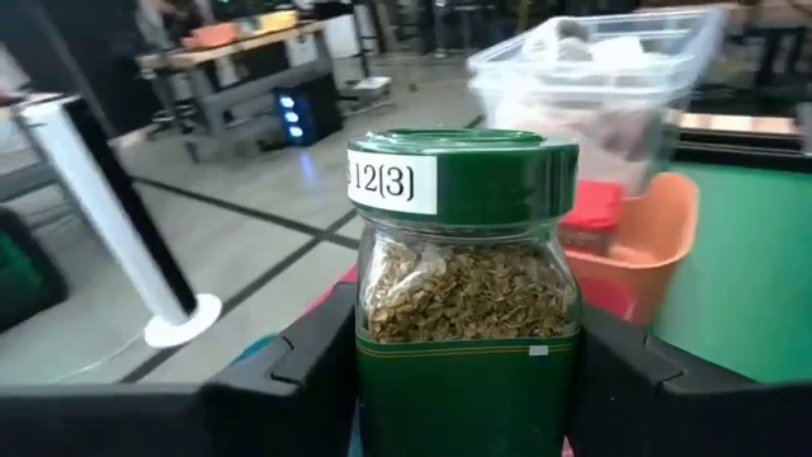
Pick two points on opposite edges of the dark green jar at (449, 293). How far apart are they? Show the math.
Actual size ≈ 3.8 cm
Opposite edges: (357, 296), (578, 289)
Size in the image = √((578 - 357)² + (296 - 289)²) = 221 px
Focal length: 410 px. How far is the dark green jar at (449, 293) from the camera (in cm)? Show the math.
Depth = focal length · actual size / size in the image = 410 · 3.8 / 221 = 7.0 cm
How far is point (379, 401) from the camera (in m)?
0.070
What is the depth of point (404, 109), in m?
4.054
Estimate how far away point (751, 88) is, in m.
2.374
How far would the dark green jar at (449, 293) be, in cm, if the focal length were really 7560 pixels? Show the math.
Depth = focal length · actual size / size in the image = 7560 · 3.8 / 221 = 130.0 cm
